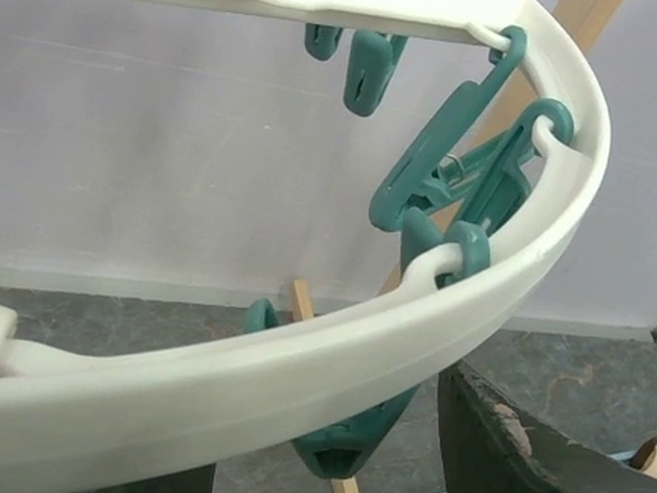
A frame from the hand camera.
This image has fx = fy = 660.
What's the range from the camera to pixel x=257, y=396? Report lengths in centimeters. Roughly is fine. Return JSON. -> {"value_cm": 8}
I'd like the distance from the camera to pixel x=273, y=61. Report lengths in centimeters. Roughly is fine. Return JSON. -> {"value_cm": 49}
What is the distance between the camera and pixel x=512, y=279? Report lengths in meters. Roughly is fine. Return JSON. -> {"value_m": 0.11}
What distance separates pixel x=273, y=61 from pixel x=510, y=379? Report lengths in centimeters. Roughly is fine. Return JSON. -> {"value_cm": 42}
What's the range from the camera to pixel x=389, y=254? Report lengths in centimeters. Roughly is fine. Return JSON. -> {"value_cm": 67}
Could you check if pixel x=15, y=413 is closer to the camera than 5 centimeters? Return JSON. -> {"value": false}
